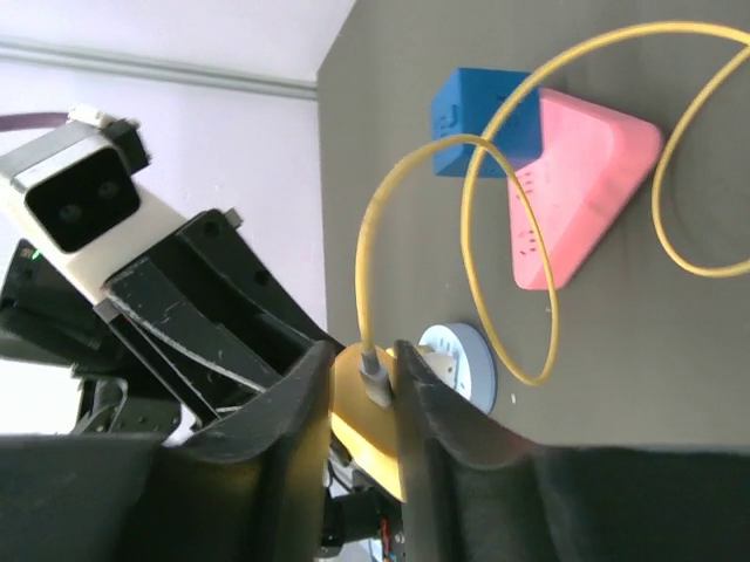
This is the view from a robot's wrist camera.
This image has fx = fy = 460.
Operator: To close the horizontal gap between the blue socket block @ (472, 94) and the gripper by moving only the blue socket block @ (472, 94), should it be shifted left or right?
Robot: Left
Operator: If the pink socket block @ (600, 152) were shoved to the right across the picture, would it head toward the middle or the edge?
Robot: The edge
